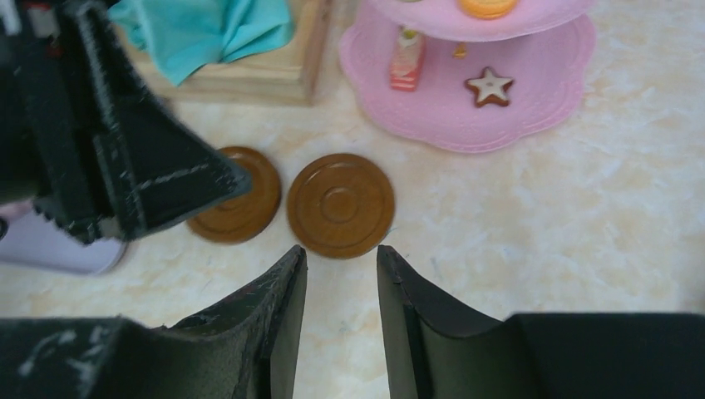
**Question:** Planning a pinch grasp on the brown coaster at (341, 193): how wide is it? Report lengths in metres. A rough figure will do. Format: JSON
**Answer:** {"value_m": 0.11}

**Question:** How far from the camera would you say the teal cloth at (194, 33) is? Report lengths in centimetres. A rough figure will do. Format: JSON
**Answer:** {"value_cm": 41}

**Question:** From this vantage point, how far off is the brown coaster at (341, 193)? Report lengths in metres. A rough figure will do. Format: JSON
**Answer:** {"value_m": 0.36}

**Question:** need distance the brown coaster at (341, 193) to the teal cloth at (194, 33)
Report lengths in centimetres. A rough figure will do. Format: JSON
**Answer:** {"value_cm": 25}

